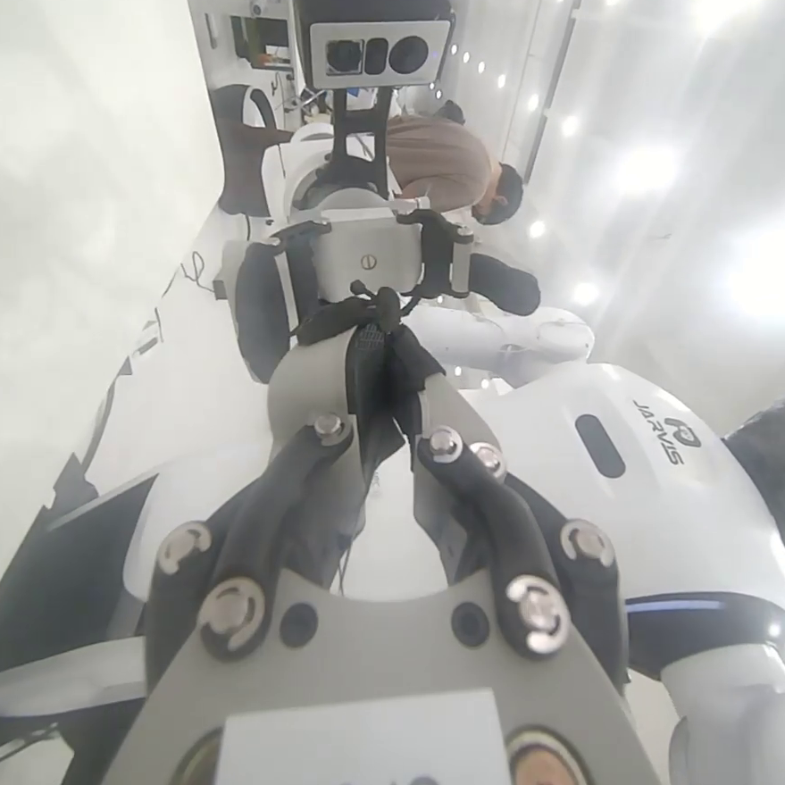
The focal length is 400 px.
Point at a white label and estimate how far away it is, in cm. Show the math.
Location: (430, 755)
Edges: (221, 752), (505, 752)
Apparent size = 505 - 221 = 284 px
Physical size ≈ 3.2 cm
Depth = focal length · physical size / apparent size = 400 · 3.2 / 284 = 4.5 cm
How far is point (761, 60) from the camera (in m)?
3.46
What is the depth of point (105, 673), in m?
0.40
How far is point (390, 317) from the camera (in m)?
0.14
